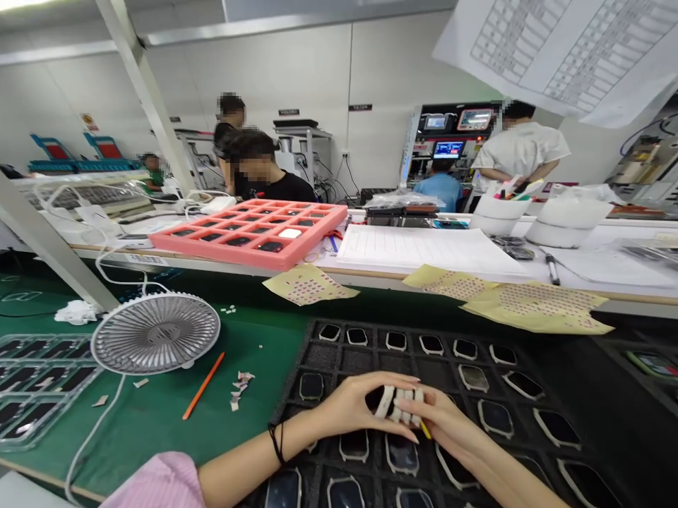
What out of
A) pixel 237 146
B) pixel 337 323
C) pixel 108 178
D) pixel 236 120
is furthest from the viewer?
pixel 236 120

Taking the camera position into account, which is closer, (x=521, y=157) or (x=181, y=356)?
(x=181, y=356)

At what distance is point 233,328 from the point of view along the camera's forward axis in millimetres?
533

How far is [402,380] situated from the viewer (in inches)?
11.92

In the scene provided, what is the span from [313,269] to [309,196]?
938 mm

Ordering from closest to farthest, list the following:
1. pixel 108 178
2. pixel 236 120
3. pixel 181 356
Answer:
pixel 181 356 < pixel 108 178 < pixel 236 120

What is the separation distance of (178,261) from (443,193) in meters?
2.400

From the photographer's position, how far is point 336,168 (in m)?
3.175

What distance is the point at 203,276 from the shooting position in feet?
2.556

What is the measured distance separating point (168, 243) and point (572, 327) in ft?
2.373

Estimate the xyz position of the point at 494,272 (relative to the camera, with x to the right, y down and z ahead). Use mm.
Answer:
(246, 39, 378)

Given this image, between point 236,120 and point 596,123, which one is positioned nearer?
point 596,123

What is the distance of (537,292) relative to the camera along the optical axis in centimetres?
35.6

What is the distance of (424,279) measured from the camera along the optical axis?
0.363m

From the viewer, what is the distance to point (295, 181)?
1.176m

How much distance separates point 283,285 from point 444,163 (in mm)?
2402

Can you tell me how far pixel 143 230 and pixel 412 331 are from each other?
0.672 m

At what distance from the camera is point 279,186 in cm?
117.3

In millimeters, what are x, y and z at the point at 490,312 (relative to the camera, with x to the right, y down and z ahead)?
(254, 132, 399)

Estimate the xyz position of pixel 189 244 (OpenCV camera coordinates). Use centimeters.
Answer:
(-28.0, -2.3, 40.0)

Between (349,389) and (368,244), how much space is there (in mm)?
312

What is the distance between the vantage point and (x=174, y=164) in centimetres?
69.5

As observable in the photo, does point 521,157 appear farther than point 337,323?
Yes
